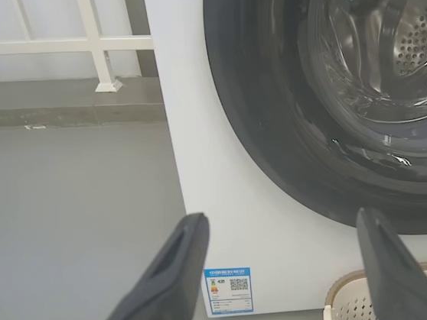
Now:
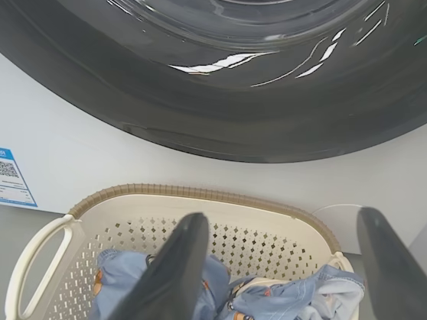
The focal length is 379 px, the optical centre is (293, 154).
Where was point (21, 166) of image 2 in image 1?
[253, 279]
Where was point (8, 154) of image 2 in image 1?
[246, 271]
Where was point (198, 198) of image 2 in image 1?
hidden
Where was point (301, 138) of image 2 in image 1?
out of view
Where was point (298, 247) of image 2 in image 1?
out of view
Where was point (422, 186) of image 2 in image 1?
out of view
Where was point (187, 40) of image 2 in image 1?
[406, 156]
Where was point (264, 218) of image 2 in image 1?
out of view
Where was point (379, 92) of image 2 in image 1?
out of view
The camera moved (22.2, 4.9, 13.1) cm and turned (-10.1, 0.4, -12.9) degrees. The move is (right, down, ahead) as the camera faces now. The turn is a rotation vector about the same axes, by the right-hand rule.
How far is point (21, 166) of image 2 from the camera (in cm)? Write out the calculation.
Match in image 1: (253, 279)
Lens distortion: small
Without the rotation = (253, 279) rotated by (10.1, -0.4, 12.9) degrees = (233, 197)
Shift in x = 233 − 21 = 212 px
Pixels from centre = 233 − 293 = -60 px
Depth = (focal length × move right − pixels from centre × move ahead) ÷ shift = (379 × 22.2 − (-60) × 13.1) ÷ 212 = (8413.8 − (-786)) ÷ 212 = 9199.8 ÷ 212 = 43.4 cm
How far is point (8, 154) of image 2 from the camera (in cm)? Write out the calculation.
Match in image 1: (246, 271)
Lens distortion: too large to triangulate
Depth ≈ 41.1 cm
